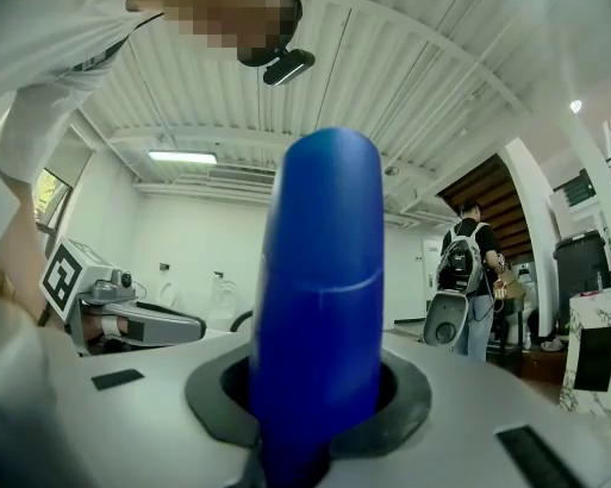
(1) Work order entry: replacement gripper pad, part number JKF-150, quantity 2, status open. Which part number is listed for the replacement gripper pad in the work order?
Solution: The part number listed for the replacement gripper pad is JKF-150.
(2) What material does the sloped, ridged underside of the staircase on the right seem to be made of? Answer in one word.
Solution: Wood
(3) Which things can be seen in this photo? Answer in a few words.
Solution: Blue cylindrical object, gripper, black-and-white marker, urinals, person, backpack, ceiling light
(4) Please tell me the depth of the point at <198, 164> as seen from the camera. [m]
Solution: 2.8
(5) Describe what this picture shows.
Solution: A wide-angle view from a gripper shows a smooth blue cylindrical object up close, with a white-walled room, urinals and a person wearing a backpack behind it.
